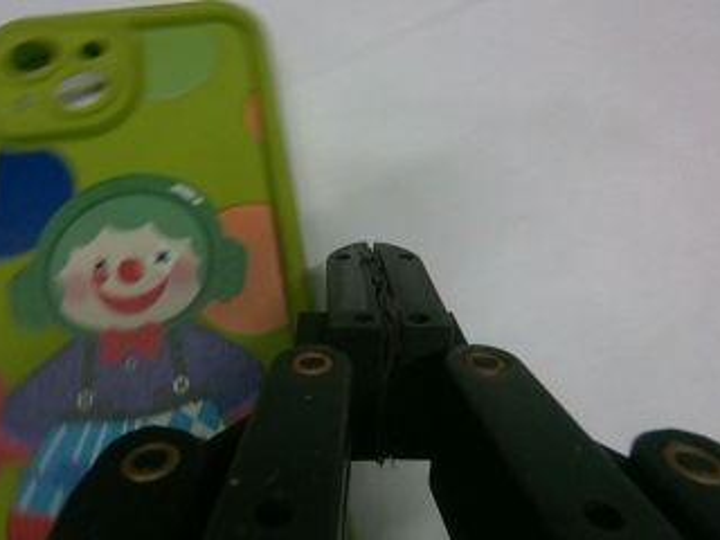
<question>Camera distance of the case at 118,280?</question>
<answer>100 mm.</answer>
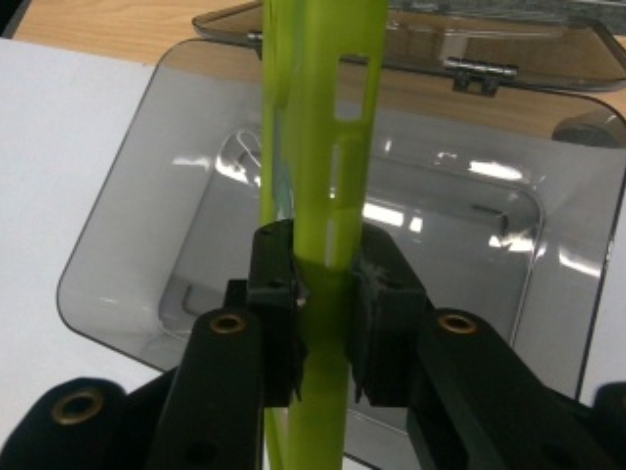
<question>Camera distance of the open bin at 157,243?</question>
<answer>278 mm.</answer>
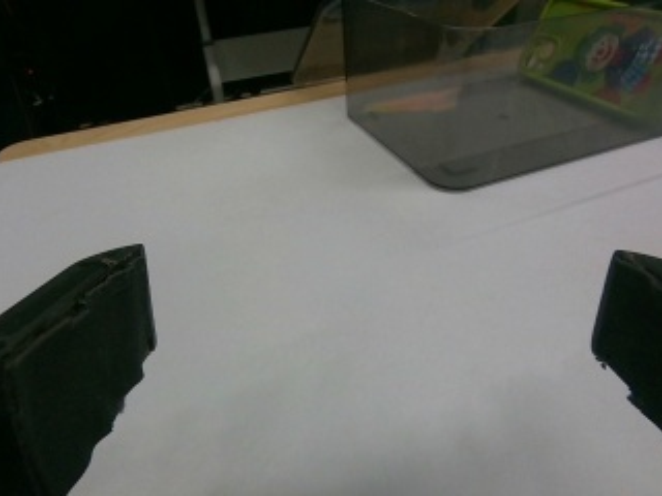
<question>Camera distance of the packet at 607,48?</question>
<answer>268 mm.</answer>
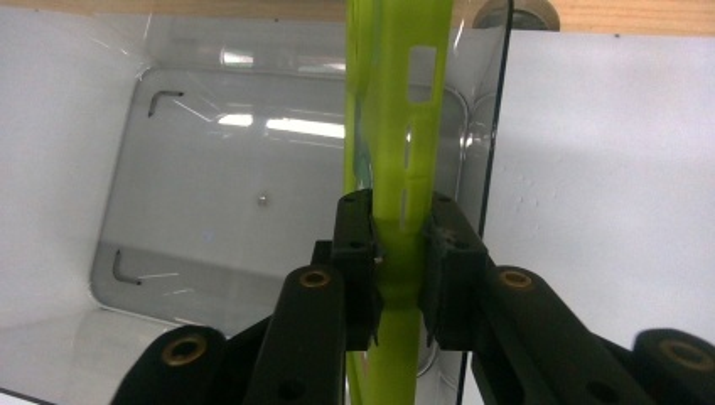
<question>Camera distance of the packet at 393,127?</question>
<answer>77 mm.</answer>
